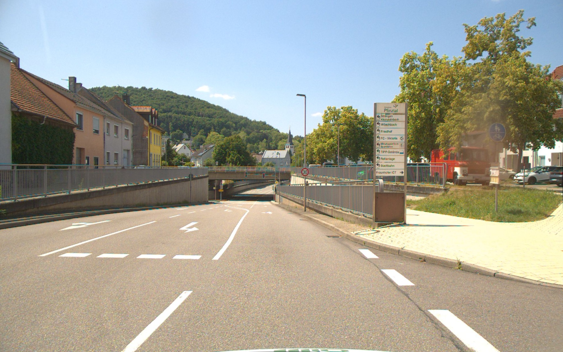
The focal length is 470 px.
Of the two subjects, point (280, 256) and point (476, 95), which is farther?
point (476, 95)

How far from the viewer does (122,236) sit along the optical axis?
13481 millimetres

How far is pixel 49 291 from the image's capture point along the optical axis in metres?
6.43

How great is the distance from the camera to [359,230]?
14951 millimetres

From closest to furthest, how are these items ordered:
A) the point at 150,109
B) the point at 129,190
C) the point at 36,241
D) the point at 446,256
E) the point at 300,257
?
the point at 446,256 → the point at 300,257 → the point at 36,241 → the point at 129,190 → the point at 150,109

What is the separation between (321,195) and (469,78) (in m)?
10.7

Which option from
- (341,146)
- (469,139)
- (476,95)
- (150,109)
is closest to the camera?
(476,95)

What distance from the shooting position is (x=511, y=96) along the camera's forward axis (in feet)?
77.9

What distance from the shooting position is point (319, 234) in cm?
1540

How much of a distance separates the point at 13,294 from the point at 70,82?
50.0 m

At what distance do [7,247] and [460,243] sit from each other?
10200 millimetres

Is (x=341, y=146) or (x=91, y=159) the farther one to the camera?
(x=341, y=146)

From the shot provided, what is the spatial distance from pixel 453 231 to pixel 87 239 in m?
9.63

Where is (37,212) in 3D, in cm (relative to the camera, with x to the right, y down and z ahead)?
(-997, 149, 1896)

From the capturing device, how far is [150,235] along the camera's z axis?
44.8 feet

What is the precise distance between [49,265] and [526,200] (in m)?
16.6

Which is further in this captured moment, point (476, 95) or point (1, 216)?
point (476, 95)

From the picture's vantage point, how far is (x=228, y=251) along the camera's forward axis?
10.7 meters

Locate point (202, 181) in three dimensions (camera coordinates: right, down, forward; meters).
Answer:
(-13.07, 1.26, 73.92)

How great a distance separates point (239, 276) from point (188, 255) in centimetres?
251

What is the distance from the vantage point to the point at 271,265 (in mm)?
8867

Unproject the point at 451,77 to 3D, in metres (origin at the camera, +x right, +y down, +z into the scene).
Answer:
(8.76, -4.83, 25.16)

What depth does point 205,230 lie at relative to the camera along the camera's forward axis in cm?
1600
